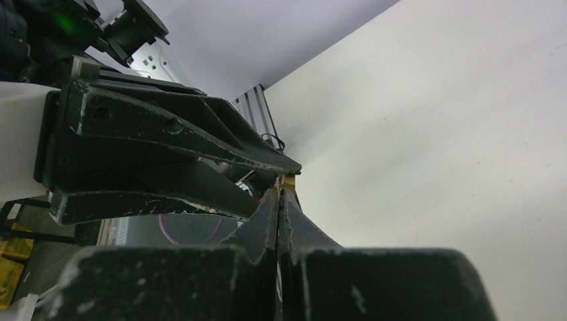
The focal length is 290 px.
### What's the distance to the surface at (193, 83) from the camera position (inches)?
28.9 in

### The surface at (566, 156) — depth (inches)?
13.9 in

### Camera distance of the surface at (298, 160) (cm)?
57.2 cm

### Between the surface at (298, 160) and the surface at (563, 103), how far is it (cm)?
39.8 cm

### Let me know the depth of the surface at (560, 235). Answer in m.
0.319 m

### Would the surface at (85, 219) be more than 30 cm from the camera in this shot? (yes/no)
no

